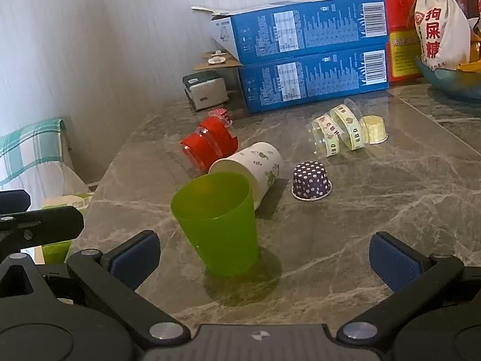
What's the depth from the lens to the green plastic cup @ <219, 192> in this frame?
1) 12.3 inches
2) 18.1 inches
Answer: 1
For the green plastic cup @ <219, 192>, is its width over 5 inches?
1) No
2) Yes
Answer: 1
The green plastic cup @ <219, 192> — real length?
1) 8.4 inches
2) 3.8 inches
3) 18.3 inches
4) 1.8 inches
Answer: 2
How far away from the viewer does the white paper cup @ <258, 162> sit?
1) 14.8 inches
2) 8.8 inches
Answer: 1
